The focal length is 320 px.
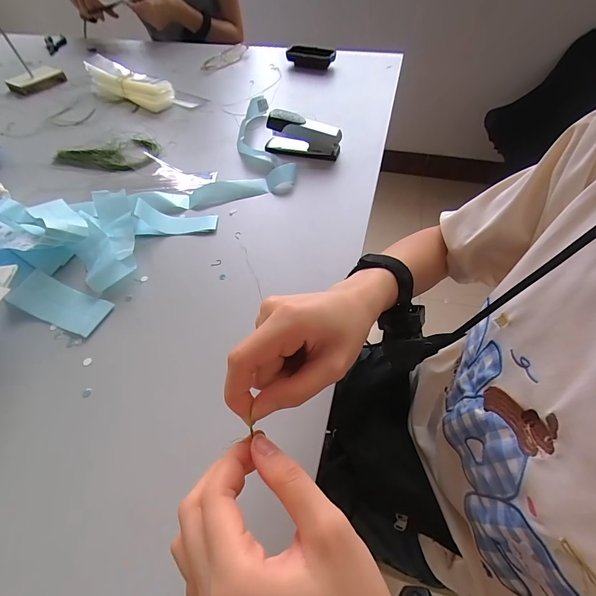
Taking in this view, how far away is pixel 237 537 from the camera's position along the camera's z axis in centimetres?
13.4

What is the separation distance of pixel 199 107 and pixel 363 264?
1.860 ft

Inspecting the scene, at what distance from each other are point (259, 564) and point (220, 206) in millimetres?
416

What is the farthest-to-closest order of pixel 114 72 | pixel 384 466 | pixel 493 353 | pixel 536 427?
pixel 114 72
pixel 384 466
pixel 493 353
pixel 536 427

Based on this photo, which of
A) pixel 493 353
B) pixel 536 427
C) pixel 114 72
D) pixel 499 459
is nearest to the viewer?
pixel 536 427

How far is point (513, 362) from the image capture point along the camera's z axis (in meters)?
0.23

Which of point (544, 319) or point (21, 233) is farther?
point (21, 233)

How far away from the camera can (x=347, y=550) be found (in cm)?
13.3

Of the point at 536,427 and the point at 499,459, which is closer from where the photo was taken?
the point at 536,427

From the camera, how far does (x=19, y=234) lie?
410 mm

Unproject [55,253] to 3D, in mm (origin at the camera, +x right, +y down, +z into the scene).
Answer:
(-297, -55, 393)

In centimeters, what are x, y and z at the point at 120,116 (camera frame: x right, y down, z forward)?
(-33.7, -34.3, 60.6)

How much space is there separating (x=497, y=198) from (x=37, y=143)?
0.75 m

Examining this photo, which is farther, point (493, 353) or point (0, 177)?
point (0, 177)

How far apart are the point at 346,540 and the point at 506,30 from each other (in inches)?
66.52

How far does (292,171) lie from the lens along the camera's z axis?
479mm

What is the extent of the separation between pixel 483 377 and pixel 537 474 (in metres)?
0.07

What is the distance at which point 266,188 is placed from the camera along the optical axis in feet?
1.56

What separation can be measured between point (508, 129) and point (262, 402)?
1698 millimetres

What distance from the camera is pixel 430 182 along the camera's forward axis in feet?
5.28

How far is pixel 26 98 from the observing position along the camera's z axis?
68.7 centimetres

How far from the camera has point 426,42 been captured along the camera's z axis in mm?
1129

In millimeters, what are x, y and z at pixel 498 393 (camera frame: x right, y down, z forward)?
(147, 70, 235)
